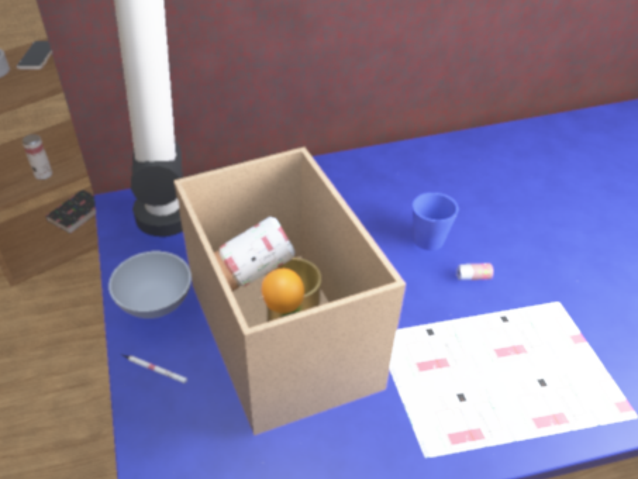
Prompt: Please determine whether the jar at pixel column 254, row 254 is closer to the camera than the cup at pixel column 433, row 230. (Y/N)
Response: Y

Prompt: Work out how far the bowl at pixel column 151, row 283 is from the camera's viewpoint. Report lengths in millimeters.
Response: 1025

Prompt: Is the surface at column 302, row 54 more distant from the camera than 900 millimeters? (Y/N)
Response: Y

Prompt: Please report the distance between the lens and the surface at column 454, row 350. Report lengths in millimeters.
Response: 954

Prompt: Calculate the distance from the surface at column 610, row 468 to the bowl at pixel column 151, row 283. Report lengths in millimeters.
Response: 1233

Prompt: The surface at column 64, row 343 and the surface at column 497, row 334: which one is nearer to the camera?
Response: surface at column 497, row 334

